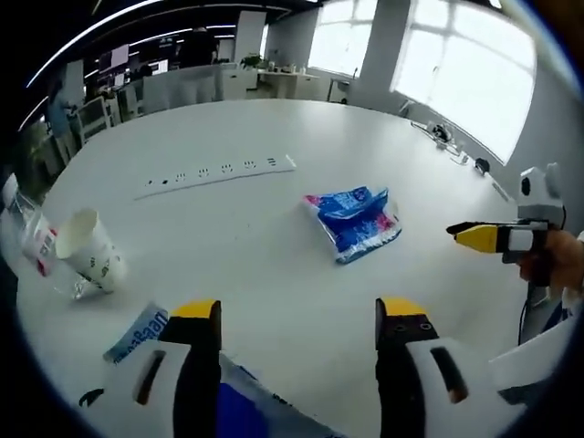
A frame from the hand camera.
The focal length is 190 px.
Query: Taking depth into account, what's the distance between the surface at (163,141) and the surface at (224,247) (inches)? Number only.
Result: 14.7
Query: Let me know the depth of the surface at (328,101). Use inches. Number only.
Result: 102.6
Query: What's the range from the camera to the surface at (223,332) (inches)? Number only.
Result: 5.6
Query: How far would I have to move to get from the surface at (328,101) to the surface at (351,94) in a straight line (inches)? Number only.
Result: 68.9
Query: Tell me the distance between the camera and the surface at (328,296). Use inches. Number only.
Result: 7.3
